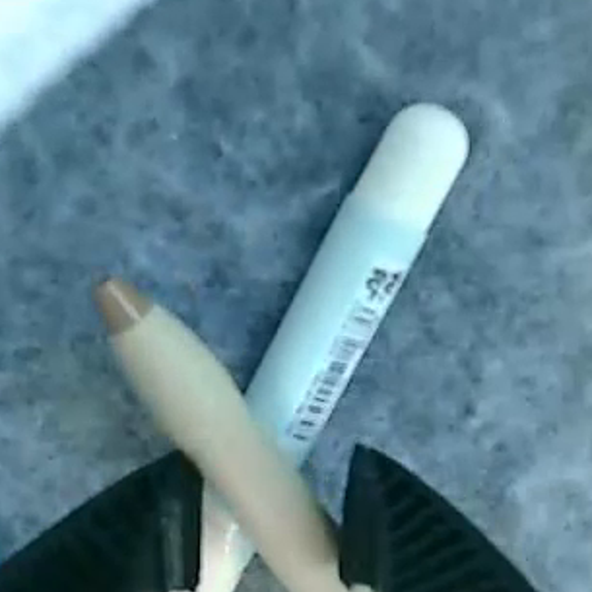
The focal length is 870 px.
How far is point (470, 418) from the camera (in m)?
0.138
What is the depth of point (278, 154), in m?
0.124
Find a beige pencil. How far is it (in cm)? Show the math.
Position in the image: (210, 400)
Opposite edges: (219, 493), (278, 449)
Size in pixels = √((278 - 219)² + (493 - 449)²) = 74 px
True size ≈ 1.1 cm
Distance = focal length · true size / size in pixels = 870 · 1.1 / 74 = 12.9 cm
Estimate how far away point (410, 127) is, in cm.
12.1
